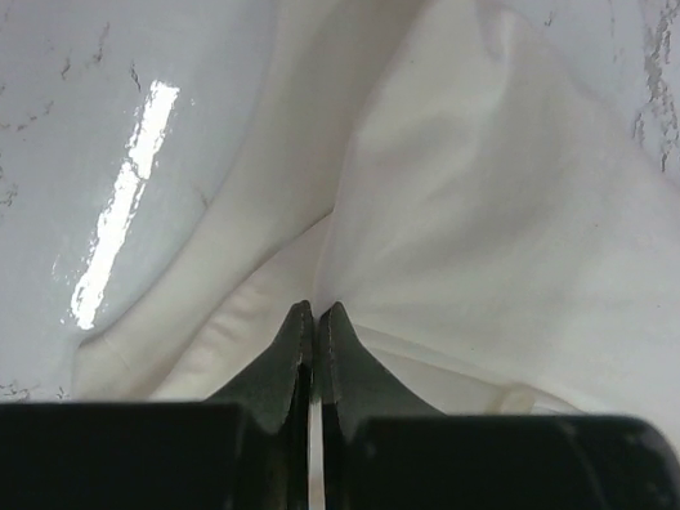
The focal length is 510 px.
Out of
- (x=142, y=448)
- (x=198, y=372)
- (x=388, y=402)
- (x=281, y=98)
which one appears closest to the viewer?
(x=142, y=448)

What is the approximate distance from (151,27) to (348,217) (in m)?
0.089

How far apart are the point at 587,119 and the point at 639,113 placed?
0.025 meters

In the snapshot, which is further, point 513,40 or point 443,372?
point 443,372

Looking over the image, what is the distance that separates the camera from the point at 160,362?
0.650 feet

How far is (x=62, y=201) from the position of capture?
0.171 m

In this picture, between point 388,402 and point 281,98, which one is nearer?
point 388,402

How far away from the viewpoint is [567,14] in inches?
7.18

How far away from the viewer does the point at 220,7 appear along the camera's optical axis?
161 mm

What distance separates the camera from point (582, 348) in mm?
223

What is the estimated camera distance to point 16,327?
18.3 centimetres

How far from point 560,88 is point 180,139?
13.9cm

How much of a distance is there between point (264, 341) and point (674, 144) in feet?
0.603

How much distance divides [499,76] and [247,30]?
0.288 feet

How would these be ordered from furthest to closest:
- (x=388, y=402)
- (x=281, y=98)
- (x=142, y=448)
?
(x=281, y=98), (x=388, y=402), (x=142, y=448)

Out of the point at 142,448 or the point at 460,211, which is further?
the point at 460,211

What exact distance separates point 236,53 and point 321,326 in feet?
0.329

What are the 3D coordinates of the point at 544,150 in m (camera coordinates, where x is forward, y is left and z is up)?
(0.192, -0.077, 0.040)

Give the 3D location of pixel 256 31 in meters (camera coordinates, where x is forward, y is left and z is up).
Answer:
(0.165, 0.028, 0.074)

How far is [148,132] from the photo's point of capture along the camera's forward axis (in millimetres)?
169

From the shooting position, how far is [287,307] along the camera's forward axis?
194 millimetres

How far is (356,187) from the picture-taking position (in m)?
0.176

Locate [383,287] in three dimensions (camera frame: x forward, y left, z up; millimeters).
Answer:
(189, -16, -12)
